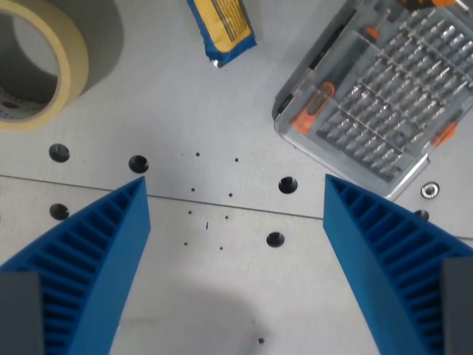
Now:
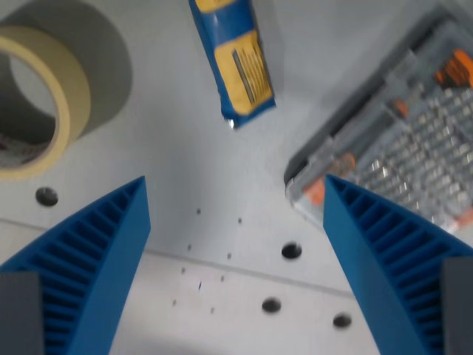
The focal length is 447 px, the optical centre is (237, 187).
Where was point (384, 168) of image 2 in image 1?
[363, 93]
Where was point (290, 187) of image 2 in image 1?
[278, 121]
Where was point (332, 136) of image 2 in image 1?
[312, 68]
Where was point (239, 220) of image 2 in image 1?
[236, 159]
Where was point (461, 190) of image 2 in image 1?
[438, 107]
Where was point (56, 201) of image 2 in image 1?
[68, 157]
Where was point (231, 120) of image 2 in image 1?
[215, 60]
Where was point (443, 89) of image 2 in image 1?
[409, 11]
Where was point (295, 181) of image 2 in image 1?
[283, 115]
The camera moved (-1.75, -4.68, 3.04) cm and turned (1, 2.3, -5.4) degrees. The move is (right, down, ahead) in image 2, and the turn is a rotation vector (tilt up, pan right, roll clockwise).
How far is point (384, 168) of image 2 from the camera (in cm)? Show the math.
In image 1: (363, 93)
Lens distortion: small
With the camera's turn undone = (363, 93) rotated by (-1, -2.3, 5.4) degrees = (351, 113)
Parallax in y = 113 - 168 = -55 px
Pixels from centre = 113 - 187 = -74 px
Depth = (focal length · move down - pixels from centre · move ahead) / parallax = (447 · (-4.68) - (-74) · 3.04) / (-55) = (-2091.96 - (-224.96)) / (-55) = -1867 / (-55) = 33.9 cm
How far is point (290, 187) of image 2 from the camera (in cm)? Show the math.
In image 1: (278, 121)
Lens distortion: small
With the camera's turn undone = (278, 121) rotated by (-1, -2.3, 5.4) degrees = (266, 132)
Parallax in y = 132 - 187 = -55 px
Pixels from centre = 132 - 187 = -55 px
Depth = (focal length · move down - pixels from centre · move ahead) / parallax = (447 · (-4.68) - (-55) · 3.04) / (-55) = (-2091.96 - (-167.2)) / (-55) = -1924.76 / (-55) = 35.0 cm
